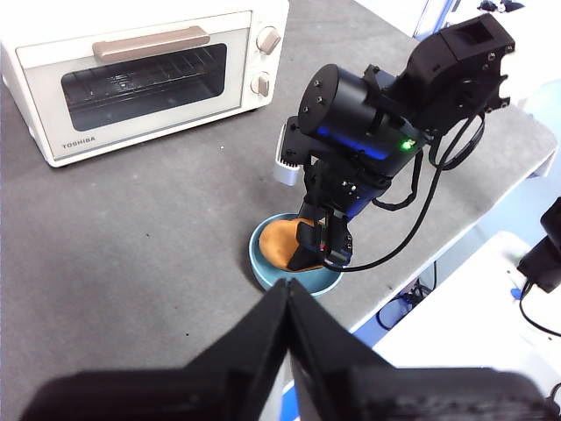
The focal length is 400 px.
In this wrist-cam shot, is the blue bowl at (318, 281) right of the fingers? Yes
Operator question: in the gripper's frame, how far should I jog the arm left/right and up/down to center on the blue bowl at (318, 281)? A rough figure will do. Right 0.04 m, then down 0.18 m
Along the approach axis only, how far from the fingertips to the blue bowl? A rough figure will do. Roughly 0.33 m
